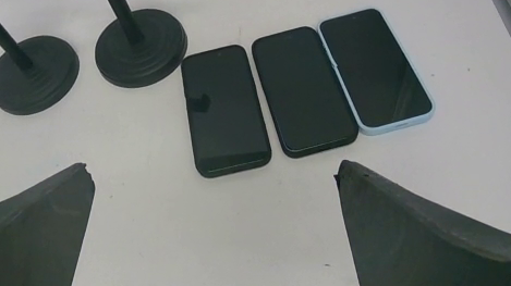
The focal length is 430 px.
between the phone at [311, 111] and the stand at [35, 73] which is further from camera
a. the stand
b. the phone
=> a.
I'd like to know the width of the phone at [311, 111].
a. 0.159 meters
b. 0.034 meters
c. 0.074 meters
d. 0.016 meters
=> c.
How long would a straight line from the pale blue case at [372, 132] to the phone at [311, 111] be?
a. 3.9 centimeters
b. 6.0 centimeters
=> b.
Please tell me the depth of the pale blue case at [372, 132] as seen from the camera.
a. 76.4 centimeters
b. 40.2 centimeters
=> b.
